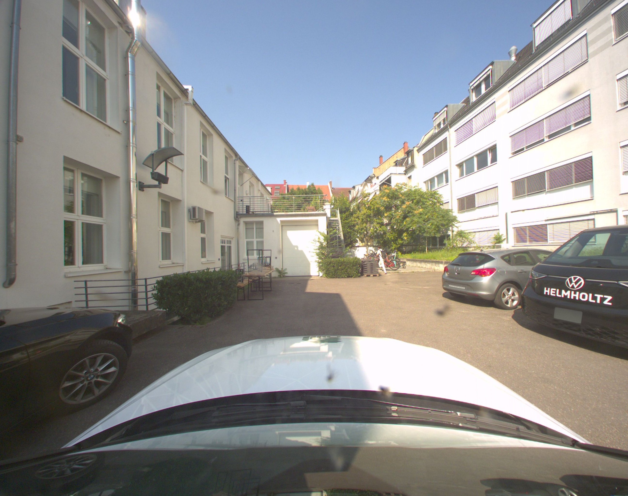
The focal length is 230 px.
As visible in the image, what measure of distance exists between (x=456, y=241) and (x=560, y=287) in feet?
55.4

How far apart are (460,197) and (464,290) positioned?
1783 centimetres

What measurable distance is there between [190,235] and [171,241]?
763 millimetres

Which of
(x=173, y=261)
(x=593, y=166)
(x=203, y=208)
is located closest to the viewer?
(x=173, y=261)

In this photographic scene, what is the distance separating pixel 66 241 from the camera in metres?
4.80

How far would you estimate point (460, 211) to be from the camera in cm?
2088

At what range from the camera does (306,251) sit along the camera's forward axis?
1571cm

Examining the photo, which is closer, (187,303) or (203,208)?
(187,303)

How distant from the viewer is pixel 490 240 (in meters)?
17.8

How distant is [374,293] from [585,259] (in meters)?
5.14

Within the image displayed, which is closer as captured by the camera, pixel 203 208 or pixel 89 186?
pixel 89 186

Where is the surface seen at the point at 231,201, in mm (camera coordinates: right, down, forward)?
(-5279, -2710, 14355)

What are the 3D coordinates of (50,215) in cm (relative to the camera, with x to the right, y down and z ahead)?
(-518, -59, 455)

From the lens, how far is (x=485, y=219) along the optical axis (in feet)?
59.3

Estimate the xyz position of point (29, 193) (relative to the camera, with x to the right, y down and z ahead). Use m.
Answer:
(-5.19, -0.94, 4.23)

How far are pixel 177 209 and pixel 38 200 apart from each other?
184 inches

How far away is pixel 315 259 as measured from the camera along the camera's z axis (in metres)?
15.7

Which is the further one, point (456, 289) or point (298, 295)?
point (298, 295)

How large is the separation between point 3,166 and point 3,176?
0.53 ft

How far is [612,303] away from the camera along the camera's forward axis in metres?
3.11

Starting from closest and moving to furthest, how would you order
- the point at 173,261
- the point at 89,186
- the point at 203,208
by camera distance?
the point at 89,186, the point at 173,261, the point at 203,208

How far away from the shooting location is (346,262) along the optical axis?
12.9 meters

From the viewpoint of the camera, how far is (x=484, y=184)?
712 inches
